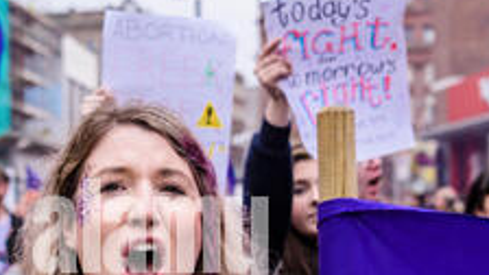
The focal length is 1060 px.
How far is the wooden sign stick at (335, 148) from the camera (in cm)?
187.5
